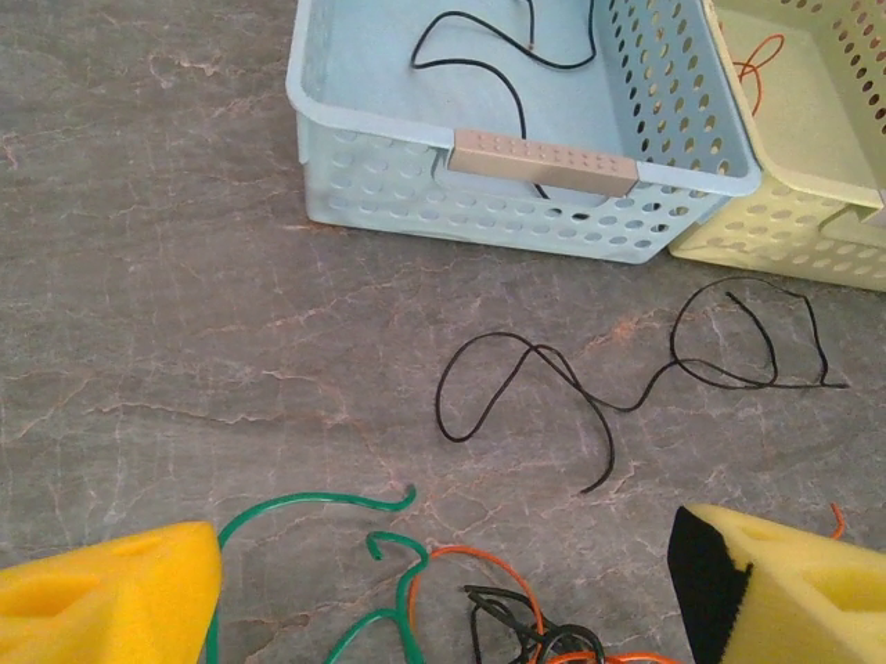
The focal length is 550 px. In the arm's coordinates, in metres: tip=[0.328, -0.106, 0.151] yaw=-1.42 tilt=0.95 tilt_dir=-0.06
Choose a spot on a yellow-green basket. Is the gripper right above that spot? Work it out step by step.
Yellow-green basket: pixel (813, 224)
Going straight down, the gripper lands at: (352, 576)
Gap right in the image ≈ 0.221 m
Gap up in the image ≈ 0.164 m
Image right, in the arm's axes = (cos(yaw), sin(yaw)) = (cos(-1.42), sin(-1.42)) = (0.150, -0.989)
Image up, in the arm's axes = (-sin(yaw), cos(yaw)) = (0.989, 0.150)
Move = gap right × image right + gap up × image up = 0.221 × (0.150, -0.989) + 0.164 × (0.989, 0.150) = (0.195, -0.194) m
New position = tip + move = (0.328, -0.106) + (0.195, -0.194) = (0.523, -0.300) m
Distance to move = √(0.195² + (-0.194)²) = 0.275 m
Lined up (within 0.02 m)? 0.275 ≥ 0.02, so no
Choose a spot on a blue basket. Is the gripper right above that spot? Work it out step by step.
Blue basket: pixel (651, 104)
Going straight down, the gripper lands at: (352, 576)
Gap right in the image ≈ 0.158 m
Gap up in the image ≈ 0.257 m
Image right, in the arm's axes = (cos(yaw), sin(yaw)) = (cos(-1.42), sin(-1.42)) = (0.150, -0.989)
Image up, in the arm's axes = (-sin(yaw), cos(yaw)) = (0.989, 0.150)
Move = gap right × image right + gap up × image up = 0.158 × (0.150, -0.989) + 0.257 × (0.989, 0.150) = (0.278, -0.118) m
New position = tip + move = (0.328, -0.106) + (0.278, -0.118) = (0.606, -0.224) m
Distance to move = √(0.278² + (-0.118)²) = 0.302 m
Lined up (within 0.02 m)? 0.302 ≥ 0.02, so no
